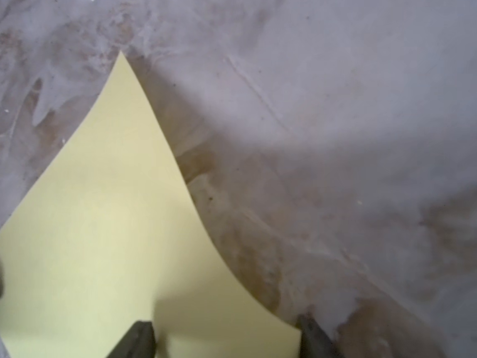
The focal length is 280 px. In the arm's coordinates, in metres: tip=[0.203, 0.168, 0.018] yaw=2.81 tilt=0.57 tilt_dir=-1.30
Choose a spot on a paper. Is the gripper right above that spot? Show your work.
Paper: pixel (104, 252)
Going straight down, the gripper lands at: (233, 325)
Offset right in the picture: about -0.059 m
Offset up in the picture: about 0.020 m
Picture right, in the arm's axes = (cos(yaw), sin(yaw)) = (cos(2.81), sin(2.81)) = (-0.946, 0.326)
Picture up, in the arm's axes = (-sin(yaw), cos(yaw)) = (-0.326, -0.946)
Move = offset right * picture right + offset up * picture up = -0.059 * (-0.946, 0.326) + 0.020 * (-0.326, -0.946) = (0.049, -0.038) m
Goal = tip + move = (0.203, 0.168) + (0.049, -0.038) = (0.252, 0.130) m
Distance to move = sqrt(0.049^2 + (-0.038)^2) = 0.062 m
Lined up (within 0.02 m)? 0.062 >= 0.02, so no
